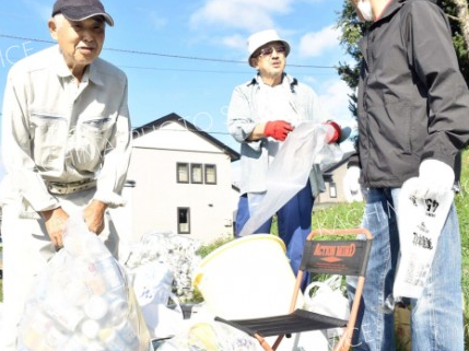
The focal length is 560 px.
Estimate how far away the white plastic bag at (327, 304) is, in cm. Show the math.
Edge pixels: (330, 276), (330, 337)
True span ≈ 33.0 cm
Apparent span = 337 − 276 = 61 px
Depth = focal length × true span / apparent span = 560 × 33.0 / 61 = 303.0 cm
